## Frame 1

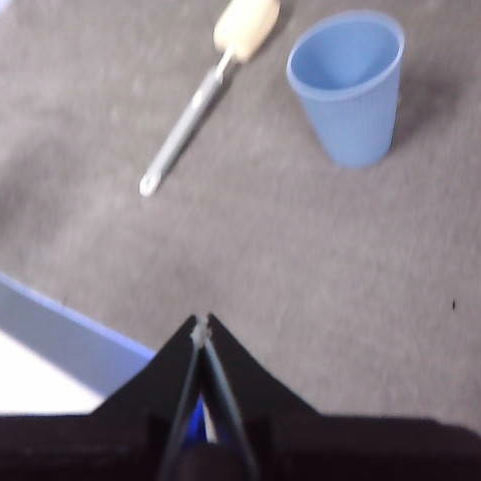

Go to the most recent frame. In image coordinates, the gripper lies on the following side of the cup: left.
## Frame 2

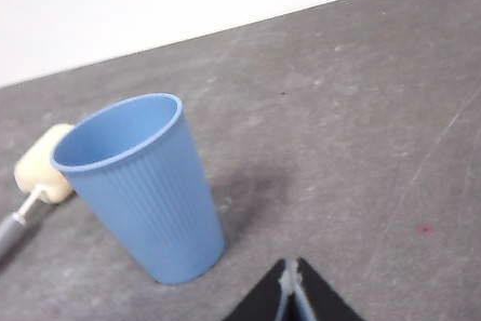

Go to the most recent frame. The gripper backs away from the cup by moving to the right.
